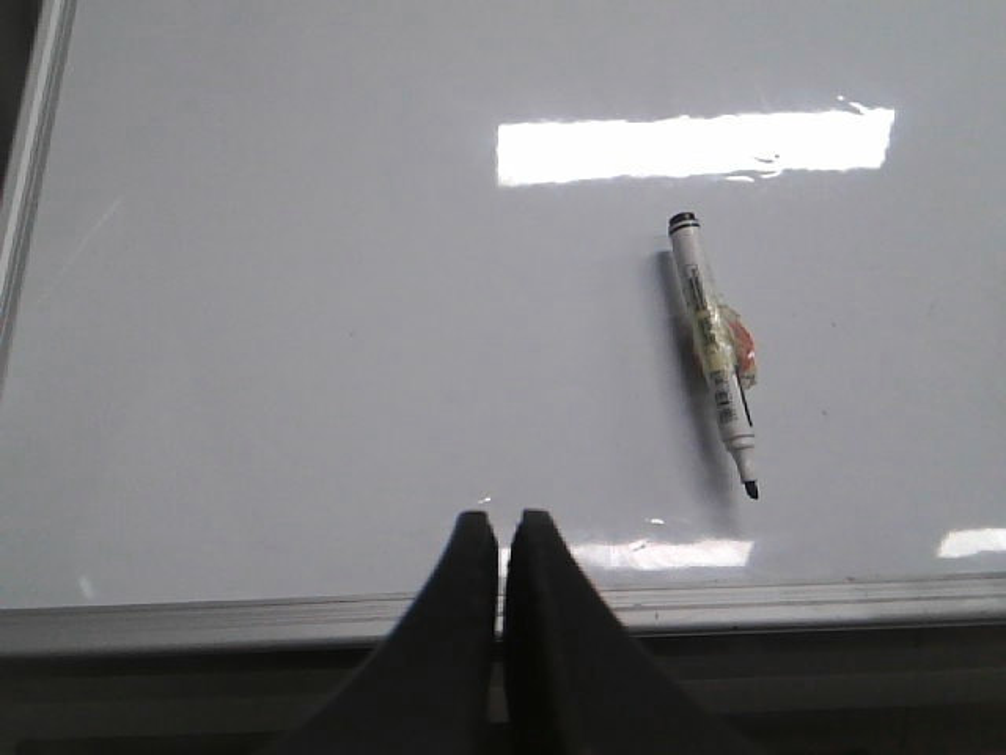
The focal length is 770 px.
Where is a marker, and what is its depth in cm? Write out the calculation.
Pixel: (711, 329)
Edge pixels: (682, 212), (752, 498)
Apparent size = sqrt((752 - 682)^2 + (498 - 212)^2) = 294 px
Physical size ≈ 13.7 cm
Distance from the camera = focal length * physical size / apparent size = 770 * 13.7 / 294 = 35.9 cm
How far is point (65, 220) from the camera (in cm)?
38.0
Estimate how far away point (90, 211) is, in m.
0.382
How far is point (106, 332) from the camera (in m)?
0.361
